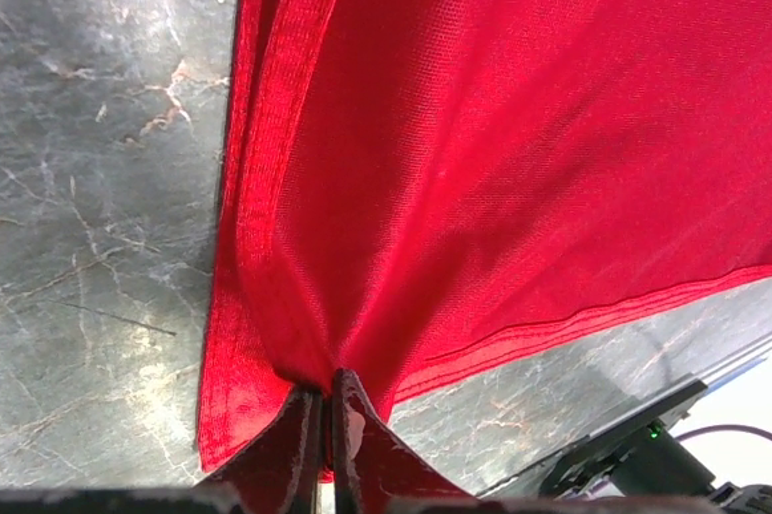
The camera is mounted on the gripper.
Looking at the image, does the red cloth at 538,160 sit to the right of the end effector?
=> Yes.
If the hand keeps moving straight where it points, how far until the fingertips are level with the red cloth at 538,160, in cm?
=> ~5.2 centimetres.
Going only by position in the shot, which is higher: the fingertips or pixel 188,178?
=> Pixel 188,178.
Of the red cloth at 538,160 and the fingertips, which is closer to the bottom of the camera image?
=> The fingertips.
